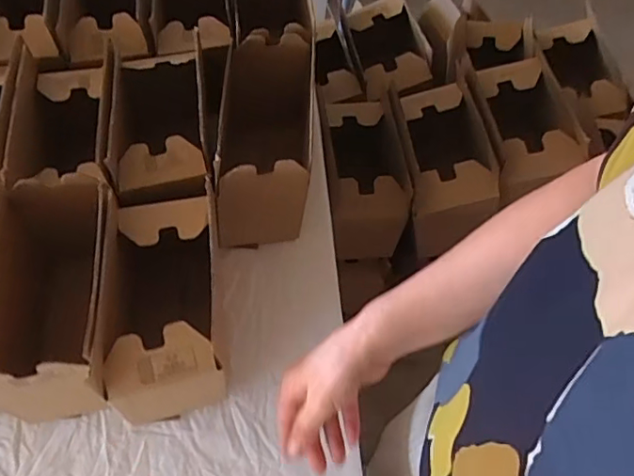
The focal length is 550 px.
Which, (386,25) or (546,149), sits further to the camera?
(386,25)

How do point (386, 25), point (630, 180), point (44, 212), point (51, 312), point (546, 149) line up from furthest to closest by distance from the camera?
1. point (386, 25)
2. point (546, 149)
3. point (51, 312)
4. point (44, 212)
5. point (630, 180)

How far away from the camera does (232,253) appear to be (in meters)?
0.714

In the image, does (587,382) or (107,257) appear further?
(107,257)

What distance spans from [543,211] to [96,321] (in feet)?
1.223

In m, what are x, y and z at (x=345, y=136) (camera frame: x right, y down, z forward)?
(0.045, -0.166, 0.893)

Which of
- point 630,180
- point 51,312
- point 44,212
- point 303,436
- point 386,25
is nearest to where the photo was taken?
point 630,180

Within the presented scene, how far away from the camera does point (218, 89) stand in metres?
0.730

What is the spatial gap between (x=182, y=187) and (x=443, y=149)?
0.448m

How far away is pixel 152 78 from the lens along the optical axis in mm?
680

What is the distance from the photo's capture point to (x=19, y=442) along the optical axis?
601 mm

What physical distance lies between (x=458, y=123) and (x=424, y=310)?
52.1 centimetres

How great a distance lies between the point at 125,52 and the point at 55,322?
35.8 cm

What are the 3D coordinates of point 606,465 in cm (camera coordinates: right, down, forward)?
(11.7, 9.2, 24.0)

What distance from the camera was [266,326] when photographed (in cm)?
68.2

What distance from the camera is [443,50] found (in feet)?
5.110

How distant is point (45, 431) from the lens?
607 mm

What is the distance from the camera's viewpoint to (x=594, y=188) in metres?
0.396

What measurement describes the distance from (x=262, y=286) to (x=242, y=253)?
55 mm

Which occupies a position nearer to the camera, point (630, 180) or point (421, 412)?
point (630, 180)

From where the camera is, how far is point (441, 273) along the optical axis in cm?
44.8

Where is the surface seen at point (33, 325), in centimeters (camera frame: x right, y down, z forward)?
(-33.0, 10.1, 63.2)

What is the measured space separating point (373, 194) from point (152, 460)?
1.578 ft
